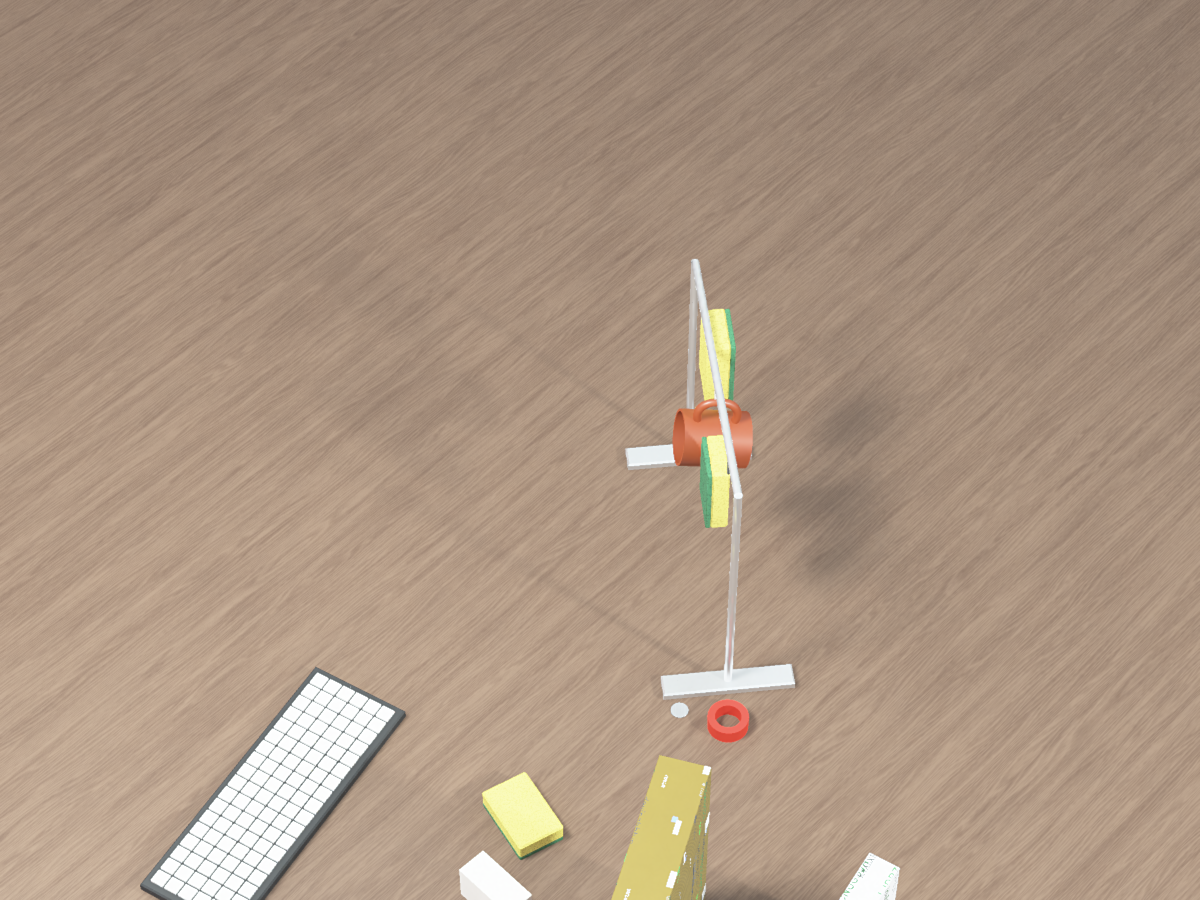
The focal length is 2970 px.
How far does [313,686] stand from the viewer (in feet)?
11.728

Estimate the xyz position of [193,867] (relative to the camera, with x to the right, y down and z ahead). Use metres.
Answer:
(-0.467, 0.480, 3.411)

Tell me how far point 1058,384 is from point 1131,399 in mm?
97

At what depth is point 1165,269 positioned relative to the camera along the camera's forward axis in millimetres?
4042

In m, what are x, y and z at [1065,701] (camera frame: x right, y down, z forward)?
(0.562, 0.304, 3.581)

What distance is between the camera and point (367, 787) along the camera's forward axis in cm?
350.2

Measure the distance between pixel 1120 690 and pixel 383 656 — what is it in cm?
89.6

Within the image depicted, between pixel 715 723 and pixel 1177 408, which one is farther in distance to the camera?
pixel 1177 408

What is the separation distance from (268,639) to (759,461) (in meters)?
0.675

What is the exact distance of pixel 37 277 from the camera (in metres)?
4.033

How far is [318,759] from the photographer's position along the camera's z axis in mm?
3507

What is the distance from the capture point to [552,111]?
13.918 ft

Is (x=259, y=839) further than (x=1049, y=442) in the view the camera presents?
No

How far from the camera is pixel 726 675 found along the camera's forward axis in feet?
11.729

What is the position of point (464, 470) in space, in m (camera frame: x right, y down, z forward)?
(-0.174, 0.026, 3.814)

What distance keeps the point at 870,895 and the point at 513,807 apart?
0.471 meters

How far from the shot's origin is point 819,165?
13.686 ft

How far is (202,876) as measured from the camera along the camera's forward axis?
3.403m

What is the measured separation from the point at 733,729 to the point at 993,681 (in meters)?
0.330

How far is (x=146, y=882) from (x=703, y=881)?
641mm

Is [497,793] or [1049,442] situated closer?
[497,793]
